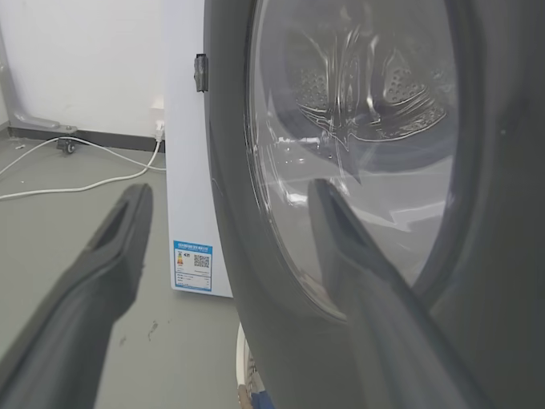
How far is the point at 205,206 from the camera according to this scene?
24.45 inches

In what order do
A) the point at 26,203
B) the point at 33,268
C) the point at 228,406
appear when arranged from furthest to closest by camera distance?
the point at 26,203
the point at 33,268
the point at 228,406

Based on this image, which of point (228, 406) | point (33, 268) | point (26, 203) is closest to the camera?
point (228, 406)

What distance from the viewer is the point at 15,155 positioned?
115.4 cm

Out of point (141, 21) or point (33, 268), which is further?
point (141, 21)

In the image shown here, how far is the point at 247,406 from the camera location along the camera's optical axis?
0.45 meters

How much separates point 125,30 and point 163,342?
32.52 inches

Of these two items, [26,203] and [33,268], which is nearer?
[33,268]

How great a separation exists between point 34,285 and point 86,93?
0.65 meters

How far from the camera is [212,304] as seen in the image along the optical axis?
758 mm

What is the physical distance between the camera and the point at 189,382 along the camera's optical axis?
633mm

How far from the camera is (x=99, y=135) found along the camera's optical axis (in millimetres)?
1234

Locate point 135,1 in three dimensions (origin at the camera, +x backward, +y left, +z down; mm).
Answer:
(-974, 366, -542)

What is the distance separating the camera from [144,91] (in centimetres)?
113.4

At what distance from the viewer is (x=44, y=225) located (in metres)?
0.91

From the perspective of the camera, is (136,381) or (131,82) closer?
(136,381)

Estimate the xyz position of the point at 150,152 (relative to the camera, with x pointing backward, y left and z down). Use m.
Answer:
(-1.226, 0.392, -0.166)

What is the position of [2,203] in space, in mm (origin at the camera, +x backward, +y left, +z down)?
(-959, 691, -1)

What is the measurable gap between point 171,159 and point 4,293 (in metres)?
0.46

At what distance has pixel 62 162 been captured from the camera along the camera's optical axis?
3.751 feet

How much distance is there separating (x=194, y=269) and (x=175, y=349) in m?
0.13

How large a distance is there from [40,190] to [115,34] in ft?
1.56

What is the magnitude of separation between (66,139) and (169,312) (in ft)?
2.49
